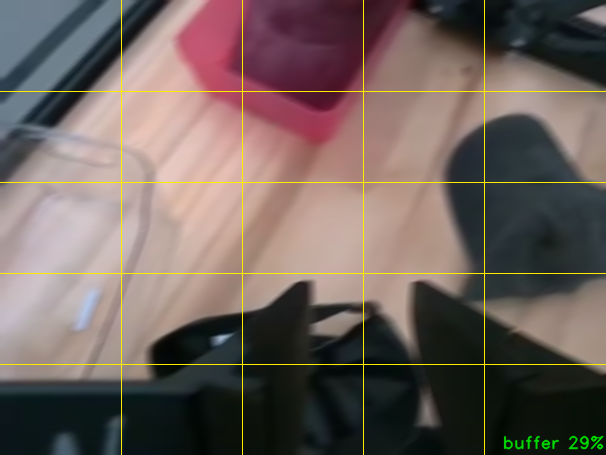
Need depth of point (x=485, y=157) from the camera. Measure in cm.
Point (x=485, y=157) sits about 40.8 cm away.
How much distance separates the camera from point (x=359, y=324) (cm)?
Roughly 34.1 cm from the viewpoint.
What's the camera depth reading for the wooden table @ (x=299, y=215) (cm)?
About 42.4 cm.
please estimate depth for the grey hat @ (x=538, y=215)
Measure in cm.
Depth: 34.1 cm.
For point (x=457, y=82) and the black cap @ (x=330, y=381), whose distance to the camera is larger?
Point (x=457, y=82), I'd say.
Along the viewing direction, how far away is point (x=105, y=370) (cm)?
That's 37.2 cm.
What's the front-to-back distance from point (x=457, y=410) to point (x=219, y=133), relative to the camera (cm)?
Around 38.3 cm deeper.
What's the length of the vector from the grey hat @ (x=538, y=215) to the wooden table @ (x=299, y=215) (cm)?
It comes to 22.3 cm.
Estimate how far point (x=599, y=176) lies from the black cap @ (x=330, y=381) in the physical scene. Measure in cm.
~37.4 cm
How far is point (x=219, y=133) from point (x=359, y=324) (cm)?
About 26.1 cm.
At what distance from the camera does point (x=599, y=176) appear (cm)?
Close to 43.9 cm.
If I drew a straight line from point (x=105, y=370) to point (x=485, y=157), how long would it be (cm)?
Around 41.6 cm, point to point.
